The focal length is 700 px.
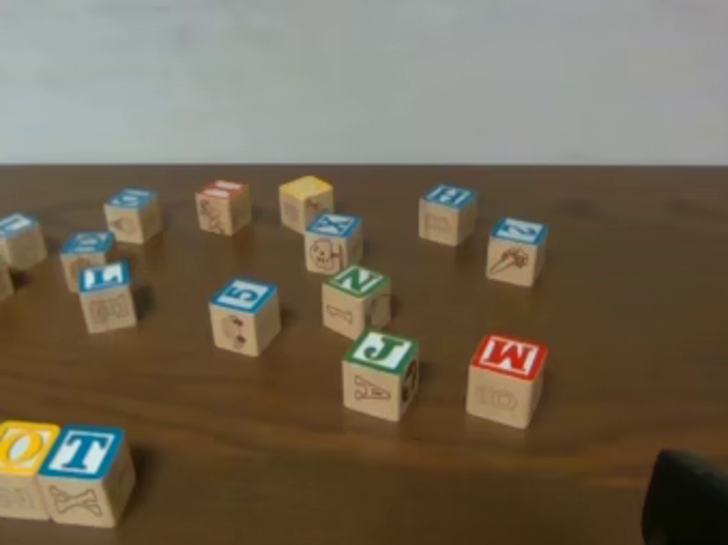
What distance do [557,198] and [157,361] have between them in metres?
0.34

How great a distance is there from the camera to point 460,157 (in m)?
0.62

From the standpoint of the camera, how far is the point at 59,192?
59.0cm

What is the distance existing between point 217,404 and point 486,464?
0.14m

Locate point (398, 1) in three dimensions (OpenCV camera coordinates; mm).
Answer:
(25, -216, 560)

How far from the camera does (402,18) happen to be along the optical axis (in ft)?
1.86

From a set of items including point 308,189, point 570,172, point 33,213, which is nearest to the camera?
point 308,189

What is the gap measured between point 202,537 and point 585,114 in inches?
18.49

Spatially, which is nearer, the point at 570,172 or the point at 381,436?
the point at 381,436

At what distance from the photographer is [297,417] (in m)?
0.35

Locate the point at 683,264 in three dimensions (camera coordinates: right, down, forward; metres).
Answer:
(0.206, -0.005, 0.483)

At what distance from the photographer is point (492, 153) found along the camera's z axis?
2.042ft

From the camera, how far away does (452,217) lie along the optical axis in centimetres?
48.9

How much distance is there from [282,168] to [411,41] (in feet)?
0.50

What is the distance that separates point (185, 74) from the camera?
597 millimetres

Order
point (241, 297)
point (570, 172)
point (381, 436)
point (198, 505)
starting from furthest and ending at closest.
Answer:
point (570, 172), point (241, 297), point (381, 436), point (198, 505)

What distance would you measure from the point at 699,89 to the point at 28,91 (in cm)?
57.9

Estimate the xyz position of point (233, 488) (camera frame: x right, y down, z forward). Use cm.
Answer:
(-6.0, 9.8, 31.2)

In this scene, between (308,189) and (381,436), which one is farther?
(308,189)

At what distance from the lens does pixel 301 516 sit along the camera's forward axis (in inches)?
11.76

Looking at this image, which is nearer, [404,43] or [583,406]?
[583,406]

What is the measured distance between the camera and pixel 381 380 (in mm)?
340

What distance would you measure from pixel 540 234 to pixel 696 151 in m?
0.25
